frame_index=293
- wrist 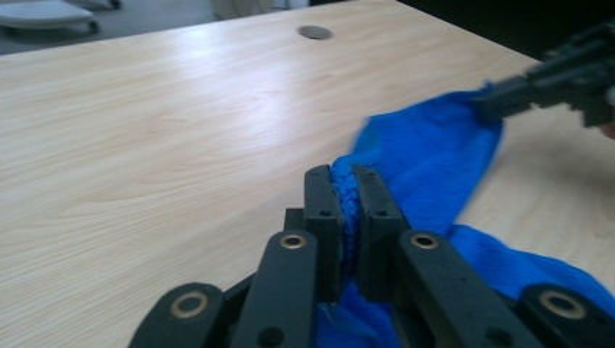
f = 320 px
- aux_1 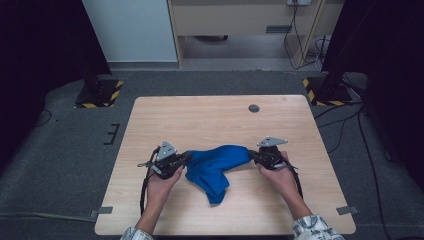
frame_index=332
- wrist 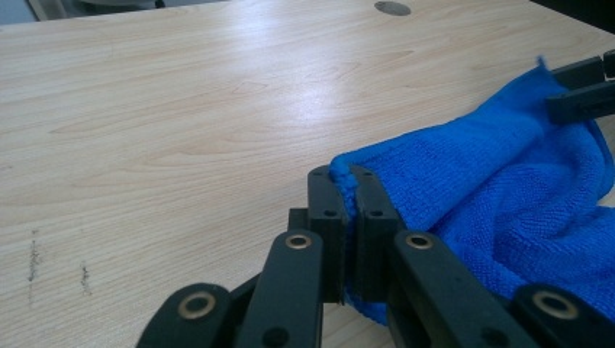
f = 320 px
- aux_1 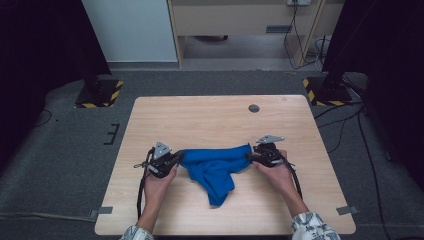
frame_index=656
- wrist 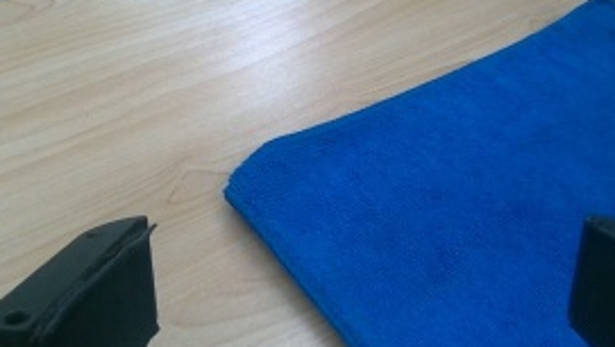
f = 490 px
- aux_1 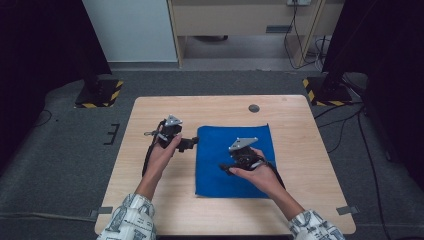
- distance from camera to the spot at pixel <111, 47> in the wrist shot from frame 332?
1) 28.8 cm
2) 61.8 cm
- 1
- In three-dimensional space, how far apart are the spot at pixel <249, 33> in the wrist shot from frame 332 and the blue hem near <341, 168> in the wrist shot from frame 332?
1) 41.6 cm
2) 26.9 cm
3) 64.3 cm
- 2
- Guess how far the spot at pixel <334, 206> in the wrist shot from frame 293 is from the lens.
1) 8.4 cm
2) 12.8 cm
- 1
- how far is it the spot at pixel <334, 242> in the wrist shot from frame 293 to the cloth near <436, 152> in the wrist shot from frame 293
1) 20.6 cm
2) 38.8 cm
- 1
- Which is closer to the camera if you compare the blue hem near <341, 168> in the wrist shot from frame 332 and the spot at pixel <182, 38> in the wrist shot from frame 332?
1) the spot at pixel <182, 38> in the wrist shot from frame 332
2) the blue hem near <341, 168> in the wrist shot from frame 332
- 2
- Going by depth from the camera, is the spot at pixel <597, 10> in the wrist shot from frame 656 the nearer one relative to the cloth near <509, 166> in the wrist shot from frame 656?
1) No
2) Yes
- 1
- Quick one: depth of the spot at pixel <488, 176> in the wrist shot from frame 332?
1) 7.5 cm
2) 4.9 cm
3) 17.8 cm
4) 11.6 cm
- 3
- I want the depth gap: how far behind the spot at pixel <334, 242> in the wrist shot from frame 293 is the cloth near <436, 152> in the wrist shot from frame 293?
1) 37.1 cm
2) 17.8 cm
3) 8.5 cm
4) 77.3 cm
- 2
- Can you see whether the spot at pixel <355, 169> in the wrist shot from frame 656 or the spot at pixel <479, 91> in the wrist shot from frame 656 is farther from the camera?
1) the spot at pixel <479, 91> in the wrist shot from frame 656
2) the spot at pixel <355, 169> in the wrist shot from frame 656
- 1
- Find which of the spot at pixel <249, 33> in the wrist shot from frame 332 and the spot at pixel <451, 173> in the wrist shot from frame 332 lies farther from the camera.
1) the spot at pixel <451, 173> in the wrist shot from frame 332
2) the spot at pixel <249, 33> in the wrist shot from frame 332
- 2
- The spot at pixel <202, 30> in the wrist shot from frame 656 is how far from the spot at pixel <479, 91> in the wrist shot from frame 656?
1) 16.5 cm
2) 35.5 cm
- 1
